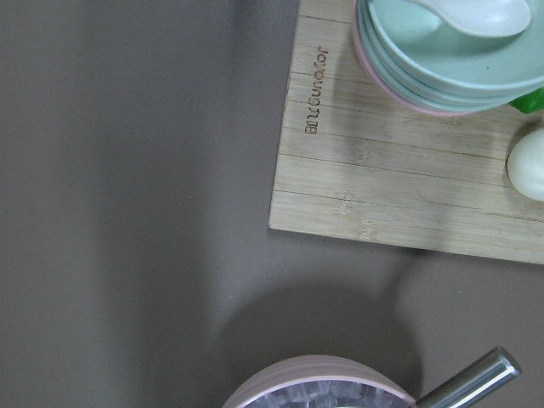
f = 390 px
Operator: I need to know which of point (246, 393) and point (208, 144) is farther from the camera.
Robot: Point (208, 144).
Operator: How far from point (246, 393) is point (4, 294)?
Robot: Straight line: 23.6 cm.
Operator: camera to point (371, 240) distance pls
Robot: It's about 34.0 cm away.
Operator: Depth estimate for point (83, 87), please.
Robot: Looks like 33.2 cm.
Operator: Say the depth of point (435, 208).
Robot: About 33.9 cm.
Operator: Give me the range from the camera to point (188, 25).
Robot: Estimated at 33.0 cm.
